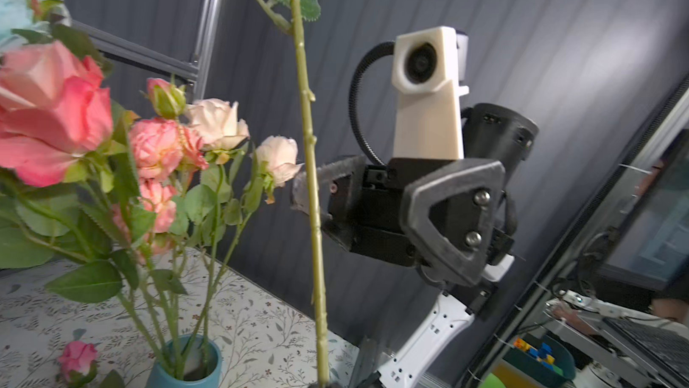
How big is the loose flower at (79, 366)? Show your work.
Physical span ≈ 6.6 cm
Endpoints: (75, 341), (82, 385)
Span in the image = √((82 − 75)² + (385 − 341)²) = 45 px
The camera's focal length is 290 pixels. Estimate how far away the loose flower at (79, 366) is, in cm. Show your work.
Distance = focal length × physical span ÷ span in the image = 290 × 6.6 ÷ 45 = 42.5 cm
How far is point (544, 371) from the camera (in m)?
0.812
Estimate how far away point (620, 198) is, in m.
0.563
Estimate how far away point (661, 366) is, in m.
0.423
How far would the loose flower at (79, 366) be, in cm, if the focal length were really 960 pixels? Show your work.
Distance = focal length × physical span ÷ span in the image = 960 × 6.6 ÷ 45 = 140.8 cm
